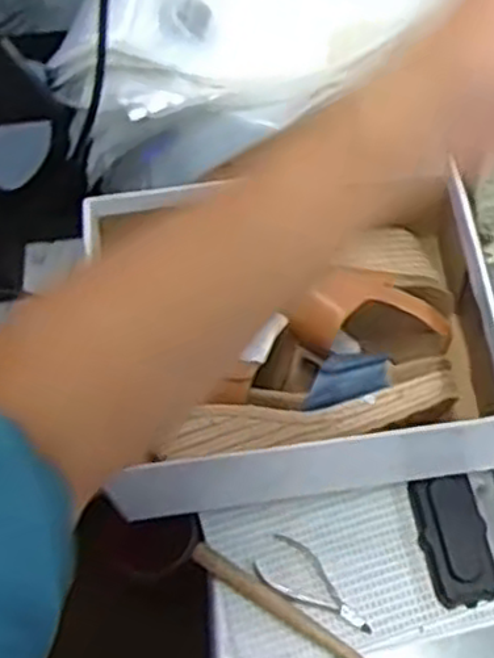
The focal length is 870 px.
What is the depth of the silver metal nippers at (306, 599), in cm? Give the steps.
Edge pixels: (272, 535), (372, 633)
Real span ≈ 10.8 cm
Span in the image = sqrt((372 - 272)^2 + (633 - 535)^2) = 140 px
Depth = focal length * real span / span in the image = 870 * 10.8 / 140 = 67.1 cm
